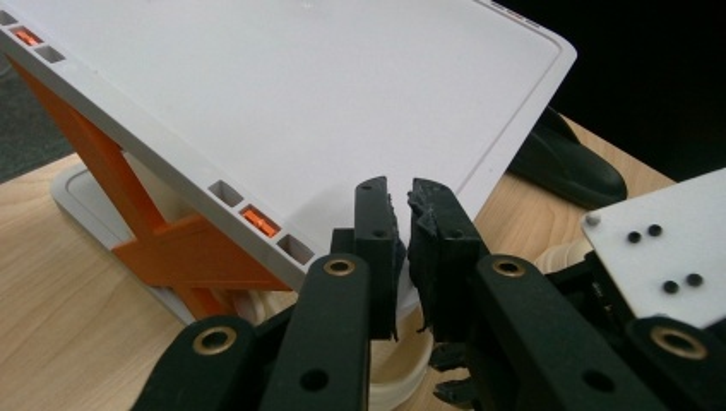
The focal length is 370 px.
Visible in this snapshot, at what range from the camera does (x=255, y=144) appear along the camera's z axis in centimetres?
12.5

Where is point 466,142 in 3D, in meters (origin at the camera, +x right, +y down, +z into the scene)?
(0.043, -0.025, 0.151)

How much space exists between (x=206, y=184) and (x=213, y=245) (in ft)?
0.111

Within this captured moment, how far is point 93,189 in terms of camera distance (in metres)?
0.275

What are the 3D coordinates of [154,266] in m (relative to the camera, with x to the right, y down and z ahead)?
(-0.108, 0.032, 0.192)

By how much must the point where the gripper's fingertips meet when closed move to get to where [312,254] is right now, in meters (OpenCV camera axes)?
(-0.023, 0.006, -0.021)

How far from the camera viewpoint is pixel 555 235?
373mm

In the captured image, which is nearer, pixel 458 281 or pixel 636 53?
pixel 458 281

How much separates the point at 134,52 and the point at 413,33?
13.5 centimetres

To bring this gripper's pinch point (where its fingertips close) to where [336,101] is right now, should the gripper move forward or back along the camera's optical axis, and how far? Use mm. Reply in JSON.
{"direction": "forward", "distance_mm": 37}

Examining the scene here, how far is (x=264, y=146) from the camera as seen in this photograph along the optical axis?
125 millimetres

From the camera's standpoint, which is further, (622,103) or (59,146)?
(59,146)

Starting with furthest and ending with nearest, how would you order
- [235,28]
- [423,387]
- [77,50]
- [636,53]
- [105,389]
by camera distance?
1. [636,53]
2. [423,387]
3. [105,389]
4. [235,28]
5. [77,50]

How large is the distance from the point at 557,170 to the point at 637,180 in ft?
0.534

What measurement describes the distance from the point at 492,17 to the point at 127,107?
22.0 cm

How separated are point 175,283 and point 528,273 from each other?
0.174 m

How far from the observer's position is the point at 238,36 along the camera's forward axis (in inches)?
6.32

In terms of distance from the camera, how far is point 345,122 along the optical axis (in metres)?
0.142

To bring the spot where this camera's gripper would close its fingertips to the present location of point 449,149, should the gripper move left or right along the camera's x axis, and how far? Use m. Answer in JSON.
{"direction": "right", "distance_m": 0.024}

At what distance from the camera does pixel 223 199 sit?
0.359 ft

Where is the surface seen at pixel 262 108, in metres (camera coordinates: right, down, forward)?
(-0.036, -0.035, 0.136)

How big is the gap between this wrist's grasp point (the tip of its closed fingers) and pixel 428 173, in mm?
30

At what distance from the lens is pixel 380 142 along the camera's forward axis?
14.0 cm

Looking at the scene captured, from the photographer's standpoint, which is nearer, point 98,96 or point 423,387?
point 98,96

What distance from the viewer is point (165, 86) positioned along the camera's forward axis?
13.1 cm

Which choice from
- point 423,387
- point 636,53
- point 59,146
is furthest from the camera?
point 59,146
